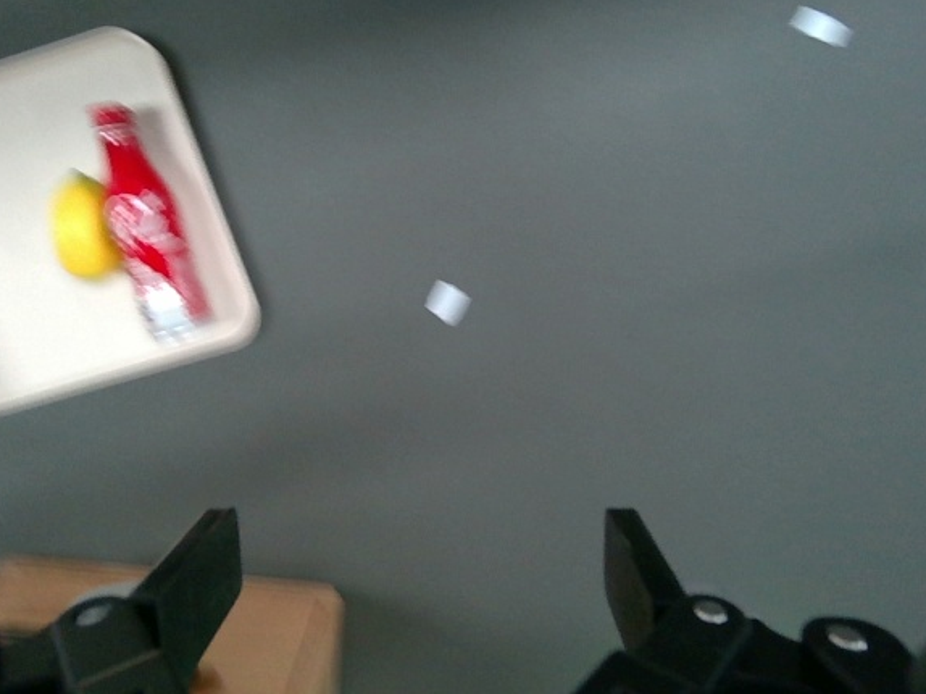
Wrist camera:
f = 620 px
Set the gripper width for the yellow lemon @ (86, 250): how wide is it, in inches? It measures about 1.6 inches.
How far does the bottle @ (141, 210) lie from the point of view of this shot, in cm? I'd say 46.3 centimeters.
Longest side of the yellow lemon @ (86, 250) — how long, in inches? 3.0 inches.
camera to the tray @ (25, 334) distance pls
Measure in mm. It's 511 millimeters away.
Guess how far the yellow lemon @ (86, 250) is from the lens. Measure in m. Looks like 0.462 meters.
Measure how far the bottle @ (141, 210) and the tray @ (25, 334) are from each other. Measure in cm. Roughly 16.2 centimeters.
